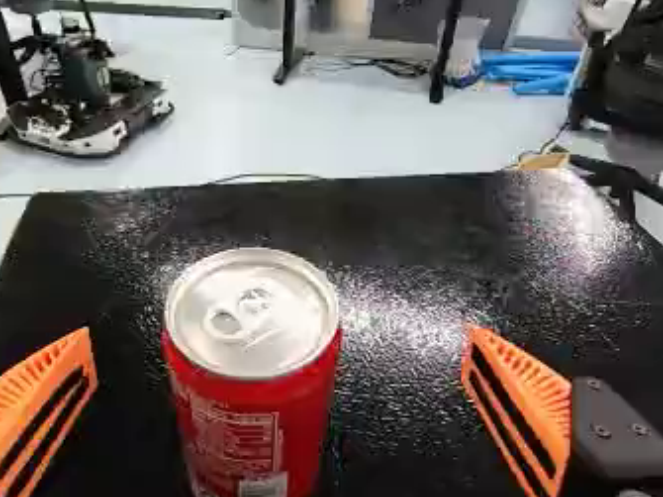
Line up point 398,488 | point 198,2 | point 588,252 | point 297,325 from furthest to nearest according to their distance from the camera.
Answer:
point 198,2
point 588,252
point 398,488
point 297,325

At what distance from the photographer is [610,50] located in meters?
1.638

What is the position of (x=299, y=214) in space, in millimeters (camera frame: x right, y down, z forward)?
(-26, -26, 366)

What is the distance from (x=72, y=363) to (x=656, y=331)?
0.319 m

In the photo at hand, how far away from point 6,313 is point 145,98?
79.88 inches

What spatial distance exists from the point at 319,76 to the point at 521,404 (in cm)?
284.9

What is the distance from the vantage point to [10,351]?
241 mm

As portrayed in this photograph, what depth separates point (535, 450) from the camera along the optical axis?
0.462ft

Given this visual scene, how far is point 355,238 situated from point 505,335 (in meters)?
0.117

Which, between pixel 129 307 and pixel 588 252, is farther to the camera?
pixel 588 252

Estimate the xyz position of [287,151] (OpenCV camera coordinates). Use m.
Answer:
(-0.198, -0.427, 2.067)

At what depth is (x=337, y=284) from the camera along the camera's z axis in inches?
12.15

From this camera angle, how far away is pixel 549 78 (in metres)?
2.768

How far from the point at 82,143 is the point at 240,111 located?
2.671 ft

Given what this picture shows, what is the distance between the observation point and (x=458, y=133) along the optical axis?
2.360 meters

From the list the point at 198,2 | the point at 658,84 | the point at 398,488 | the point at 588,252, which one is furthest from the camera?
the point at 198,2

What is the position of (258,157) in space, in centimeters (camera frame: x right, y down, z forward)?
(-32.0, -39.1, 200.1)

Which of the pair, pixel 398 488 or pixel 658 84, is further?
pixel 658 84

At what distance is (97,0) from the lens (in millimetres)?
3578

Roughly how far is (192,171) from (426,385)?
175.8cm

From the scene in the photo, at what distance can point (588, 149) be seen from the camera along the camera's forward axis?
2304 mm

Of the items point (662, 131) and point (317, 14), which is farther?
point (317, 14)

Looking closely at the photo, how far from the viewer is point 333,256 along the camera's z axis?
1.083ft
